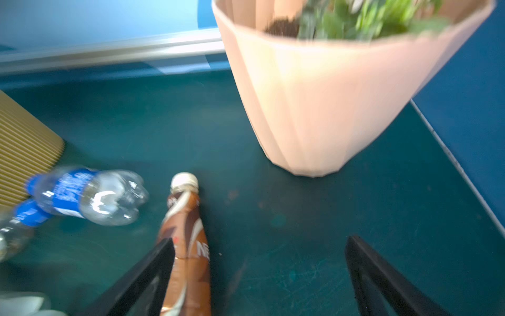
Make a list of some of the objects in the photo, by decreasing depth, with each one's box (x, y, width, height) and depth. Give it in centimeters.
1. clear water bottle: [26, 167, 122, 59], 20.5 cm
2. brown plastic bottle: [158, 172, 53, 144], 14.5 cm
3. pink flower pot: [213, 0, 282, 177], 12.5 cm

